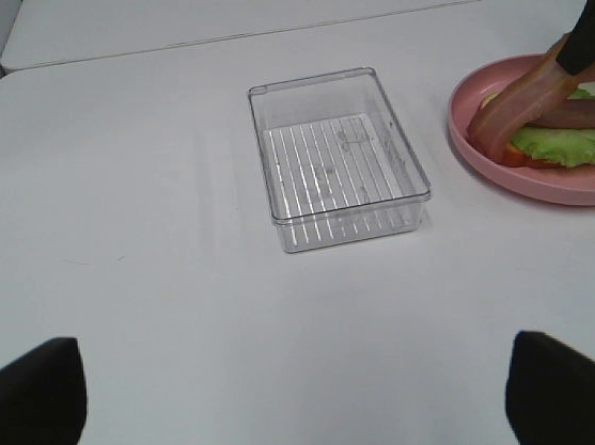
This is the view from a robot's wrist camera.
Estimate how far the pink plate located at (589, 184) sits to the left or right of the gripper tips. The lateral offset of the pink plate located at (589, 184) from the gripper fingertips is 26.7 cm right.
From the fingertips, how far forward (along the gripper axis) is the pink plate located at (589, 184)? Along the gripper's pointing direction, the pink plate located at (589, 184) lies ahead of the fingertips by 35.5 cm.
